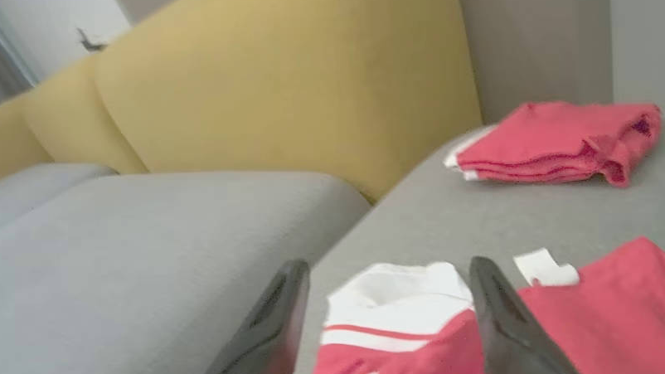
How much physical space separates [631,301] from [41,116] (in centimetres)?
226.0

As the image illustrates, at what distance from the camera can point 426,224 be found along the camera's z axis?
0.377 metres

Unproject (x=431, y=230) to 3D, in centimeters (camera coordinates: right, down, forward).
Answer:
(9.1, 3.9, 36.4)

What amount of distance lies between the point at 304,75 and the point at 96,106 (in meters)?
1.034

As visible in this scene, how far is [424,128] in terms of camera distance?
0.678 metres

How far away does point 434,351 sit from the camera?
0.556ft

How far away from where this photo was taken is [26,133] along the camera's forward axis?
2244 millimetres

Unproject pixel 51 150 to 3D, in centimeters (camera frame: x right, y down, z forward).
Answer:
(-136.2, -17.0, 216.4)

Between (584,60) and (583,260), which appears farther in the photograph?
(584,60)

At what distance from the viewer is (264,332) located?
0.079m

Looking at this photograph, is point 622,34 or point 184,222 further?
point 622,34

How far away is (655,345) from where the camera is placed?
170 mm

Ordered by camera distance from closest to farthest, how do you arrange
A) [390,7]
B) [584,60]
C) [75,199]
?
[390,7] → [584,60] → [75,199]

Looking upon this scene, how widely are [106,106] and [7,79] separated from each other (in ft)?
6.972

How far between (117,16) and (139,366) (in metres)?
1.577

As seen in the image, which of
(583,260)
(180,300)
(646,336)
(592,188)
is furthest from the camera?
(180,300)

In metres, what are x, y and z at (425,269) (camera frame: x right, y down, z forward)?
(0.067, 0.060, 0.284)

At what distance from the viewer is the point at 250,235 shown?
575 mm

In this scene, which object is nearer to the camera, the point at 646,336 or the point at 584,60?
the point at 646,336

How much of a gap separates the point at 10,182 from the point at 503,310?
2.372 m

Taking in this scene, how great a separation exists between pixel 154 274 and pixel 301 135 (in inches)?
13.61

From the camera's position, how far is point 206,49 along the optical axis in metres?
0.824

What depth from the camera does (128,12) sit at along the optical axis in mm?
1605
